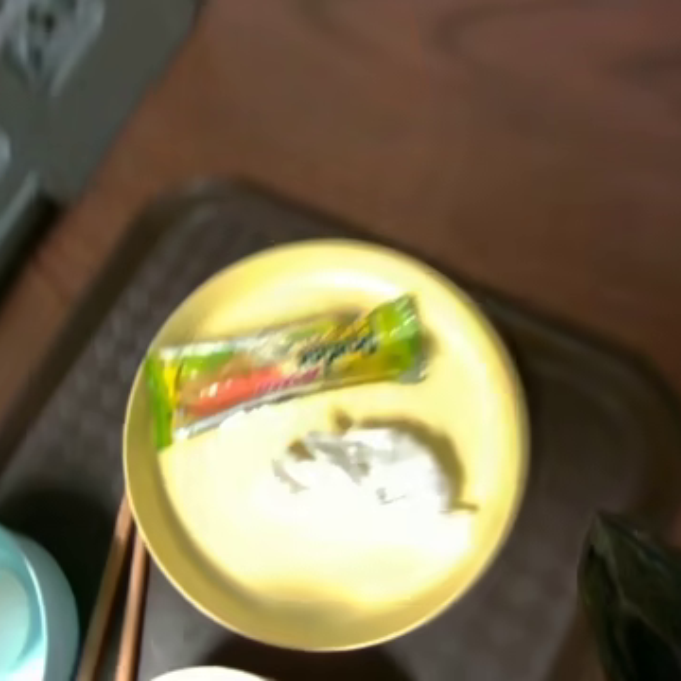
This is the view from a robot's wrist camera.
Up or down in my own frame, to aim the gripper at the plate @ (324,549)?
Down.
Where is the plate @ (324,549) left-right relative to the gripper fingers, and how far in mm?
25 mm to the right.
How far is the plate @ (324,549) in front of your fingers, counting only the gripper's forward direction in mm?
Approximately 143 mm.
